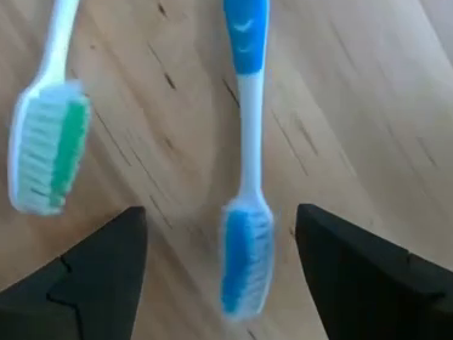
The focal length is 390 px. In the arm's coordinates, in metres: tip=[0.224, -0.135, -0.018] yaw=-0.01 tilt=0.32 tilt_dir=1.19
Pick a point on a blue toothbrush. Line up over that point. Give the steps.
Blue toothbrush: at (245, 115)
Spot straight below the gripper: (228, 218)
Offset right in the picture ≈ 0.004 m
Offset up in the picture ≈ 0.028 m
Picture right, in the arm's axes = (cos(yaw), sin(yaw)) = (cos(-0.01), sin(-0.01)) = (1.000, -0.010)
Picture up, in the arm's axes = (-sin(yaw), cos(yaw)) = (0.010, 1.000)
Move = offset right · picture right + offset up · picture up = 0.004 · (1.000, -0.010) + 0.028 · (0.010, 1.000) = (0.004, 0.028) m
Target = tip + move = (0.224, -0.135) + (0.004, 0.028) = (0.228, -0.107) m
Length of the move = √(0.004² + 0.028²) = 0.028 m
Lined up before the move (within 0.02 m)? 0.028 ≥ 0.02, so no
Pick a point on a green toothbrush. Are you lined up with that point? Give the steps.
Green toothbrush: at (52, 115)
Spot straight below the gripper: (228, 218)
Offset right in the picture ≈ -0.044 m
Offset up in the picture ≈ 0.028 m
Picture right, in the arm's axes = (cos(yaw), sin(yaw)) = (cos(-0.01), sin(-0.01)) = (1.000, -0.010)
Picture up, in the arm's axes = (-sin(yaw), cos(yaw)) = (0.010, 1.000)
Move = offset right · picture right + offset up · picture up = -0.044 · (1.000, -0.010) + 0.028 · (0.010, 1.000) = (-0.044, 0.028) m
Target = tip + move = (0.224, -0.135) + (-0.044, 0.028) = (0.180, -0.107) m
Length of the move = √((-0.044)² + 0.028²) = 0.052 m
Lined up (within 0.02 m)? 0.052 ≥ 0.02, so no
